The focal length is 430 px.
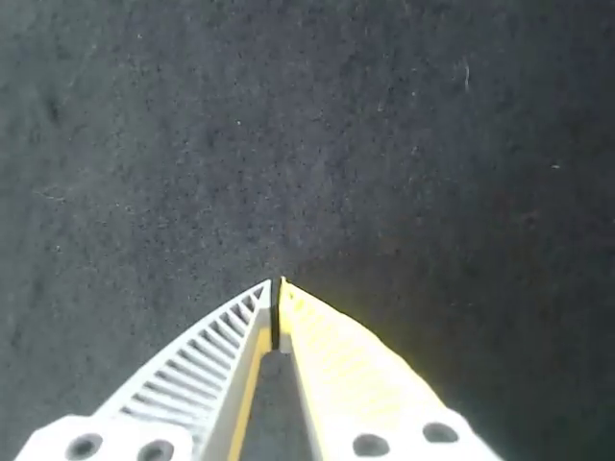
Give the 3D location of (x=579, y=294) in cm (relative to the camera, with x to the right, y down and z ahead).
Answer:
(7.9, 1.9, 12.6)

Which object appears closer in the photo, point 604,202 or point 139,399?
point 139,399

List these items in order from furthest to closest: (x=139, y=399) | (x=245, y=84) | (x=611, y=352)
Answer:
(x=245, y=84)
(x=611, y=352)
(x=139, y=399)

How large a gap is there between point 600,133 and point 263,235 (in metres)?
0.109

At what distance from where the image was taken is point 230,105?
15.9 cm

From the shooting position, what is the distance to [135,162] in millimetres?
165

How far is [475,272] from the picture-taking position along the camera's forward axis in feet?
0.439

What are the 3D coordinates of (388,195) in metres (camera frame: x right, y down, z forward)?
(0.027, -0.011, 0.142)

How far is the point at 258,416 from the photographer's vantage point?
14.4cm

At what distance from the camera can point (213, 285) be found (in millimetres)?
153

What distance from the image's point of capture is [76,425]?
0.076m

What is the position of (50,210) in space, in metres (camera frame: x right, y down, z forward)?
(-0.101, -0.007, 0.172)

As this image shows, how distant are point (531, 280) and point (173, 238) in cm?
11.9

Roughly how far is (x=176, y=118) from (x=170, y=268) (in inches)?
2.21

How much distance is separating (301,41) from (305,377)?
0.384ft

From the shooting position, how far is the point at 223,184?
0.156 m

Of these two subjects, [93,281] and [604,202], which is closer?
[604,202]

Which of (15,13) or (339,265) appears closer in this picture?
(339,265)

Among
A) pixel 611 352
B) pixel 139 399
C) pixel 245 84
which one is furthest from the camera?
pixel 245 84

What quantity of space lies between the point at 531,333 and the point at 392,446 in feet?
0.247

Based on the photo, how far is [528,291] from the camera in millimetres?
129

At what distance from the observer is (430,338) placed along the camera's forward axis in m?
0.134

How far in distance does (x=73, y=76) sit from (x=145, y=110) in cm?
3.8
